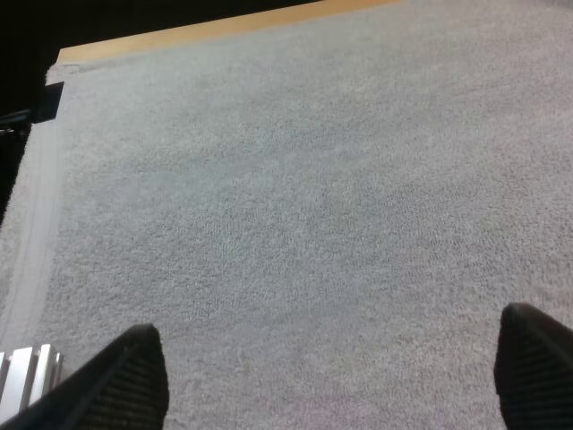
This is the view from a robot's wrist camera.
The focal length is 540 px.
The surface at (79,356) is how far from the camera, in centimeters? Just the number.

34.0

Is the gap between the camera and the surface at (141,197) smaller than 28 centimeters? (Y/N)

N

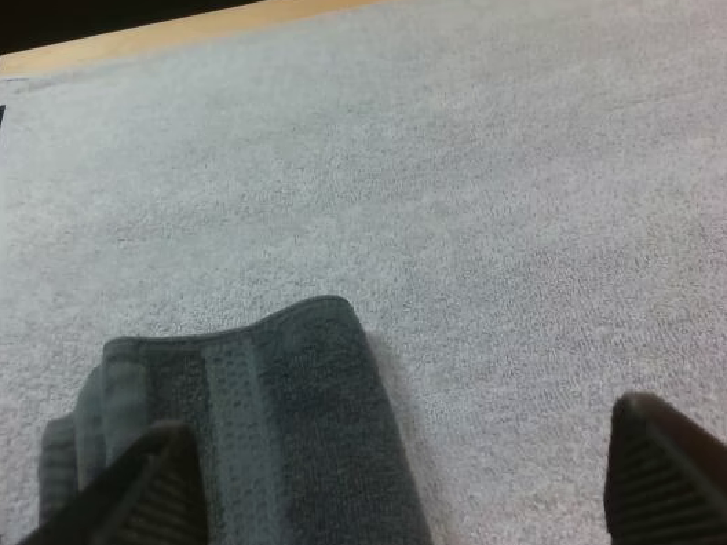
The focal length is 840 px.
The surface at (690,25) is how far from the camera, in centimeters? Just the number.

56.1

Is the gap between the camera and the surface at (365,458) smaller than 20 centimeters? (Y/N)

N

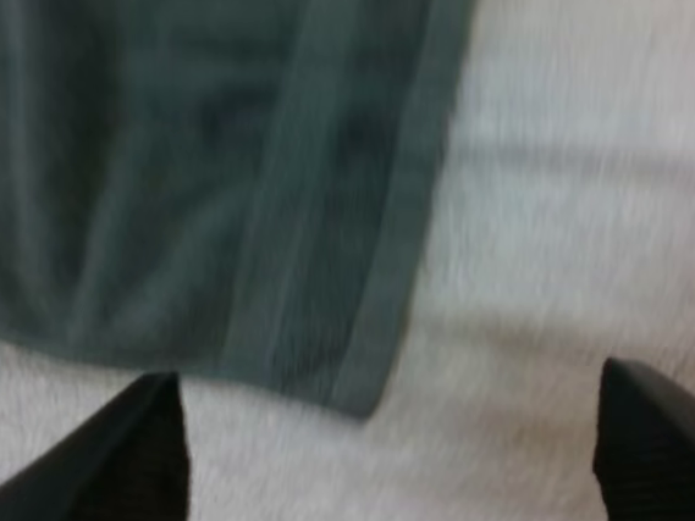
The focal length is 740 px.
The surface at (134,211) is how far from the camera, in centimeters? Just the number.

33.0

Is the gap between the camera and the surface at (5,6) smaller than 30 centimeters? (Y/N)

N

